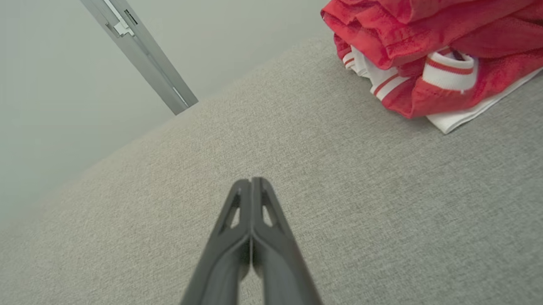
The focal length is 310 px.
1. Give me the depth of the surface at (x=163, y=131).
Around 17.2 inches.
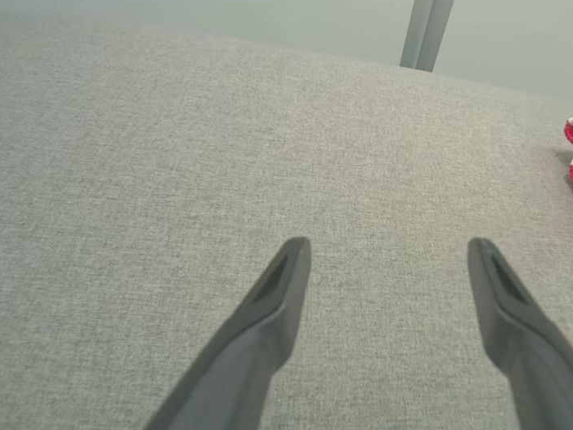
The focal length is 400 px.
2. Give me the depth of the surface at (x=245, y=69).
Around 14.2 inches.
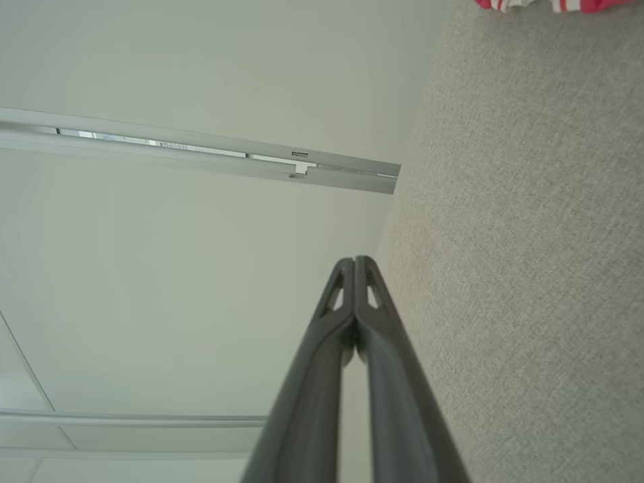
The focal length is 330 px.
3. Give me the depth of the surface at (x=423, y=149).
Around 13.1 inches.
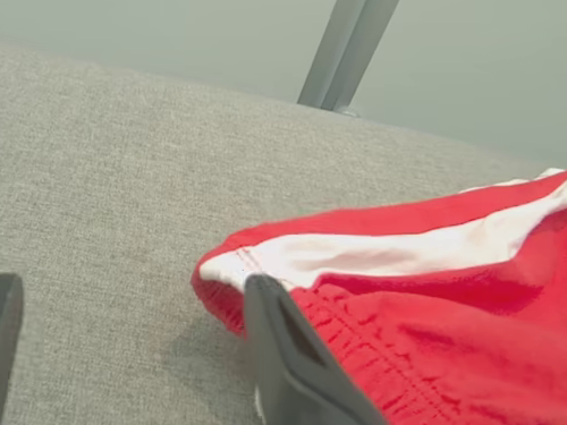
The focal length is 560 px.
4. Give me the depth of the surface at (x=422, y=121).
Around 31.6 inches.
